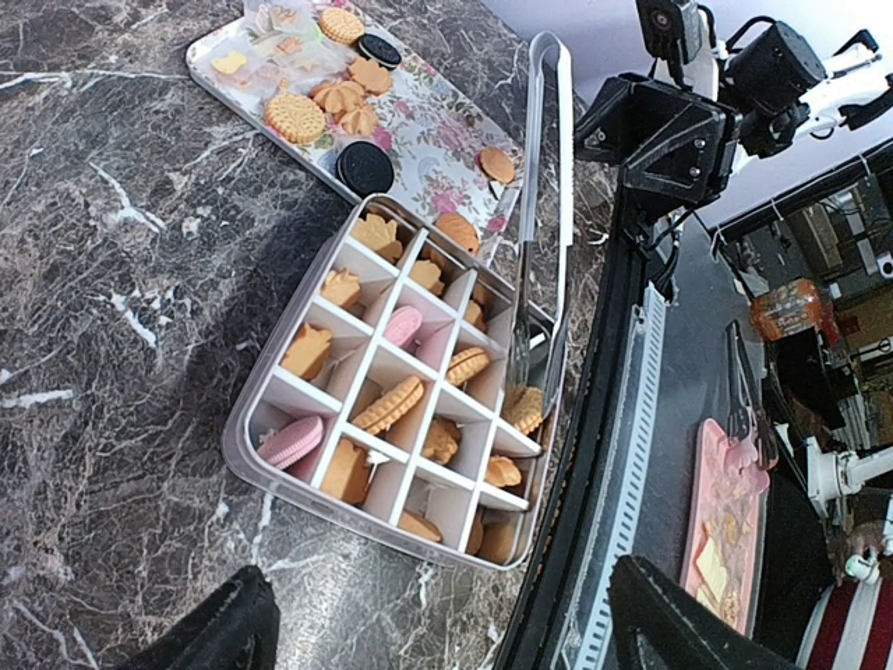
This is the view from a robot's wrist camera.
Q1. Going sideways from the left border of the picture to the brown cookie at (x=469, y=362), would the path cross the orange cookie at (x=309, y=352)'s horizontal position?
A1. yes

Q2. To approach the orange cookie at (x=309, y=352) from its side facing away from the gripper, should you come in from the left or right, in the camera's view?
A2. left

